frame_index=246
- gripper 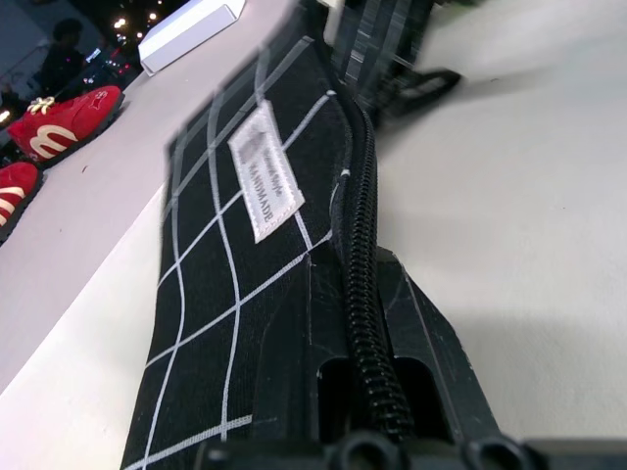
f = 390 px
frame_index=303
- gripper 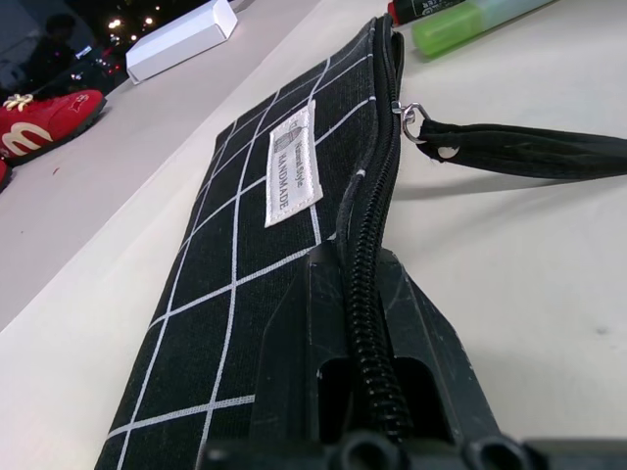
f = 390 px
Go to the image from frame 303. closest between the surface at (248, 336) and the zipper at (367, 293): the zipper at (367, 293)
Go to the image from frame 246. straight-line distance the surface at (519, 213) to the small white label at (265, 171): 83 millimeters
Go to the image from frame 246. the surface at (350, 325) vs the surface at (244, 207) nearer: the surface at (350, 325)
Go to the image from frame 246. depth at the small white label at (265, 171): 139 millimeters
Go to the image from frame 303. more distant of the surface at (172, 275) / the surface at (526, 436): the surface at (172, 275)
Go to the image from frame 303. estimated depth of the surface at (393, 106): 128 millimeters
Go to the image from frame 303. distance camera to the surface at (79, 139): 497 millimeters
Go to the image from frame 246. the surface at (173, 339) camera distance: 146 millimeters
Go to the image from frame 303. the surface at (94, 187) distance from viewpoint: 340 millimeters
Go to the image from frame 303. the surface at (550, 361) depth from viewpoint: 90 millimeters
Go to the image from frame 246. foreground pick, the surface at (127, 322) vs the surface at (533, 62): the surface at (533, 62)
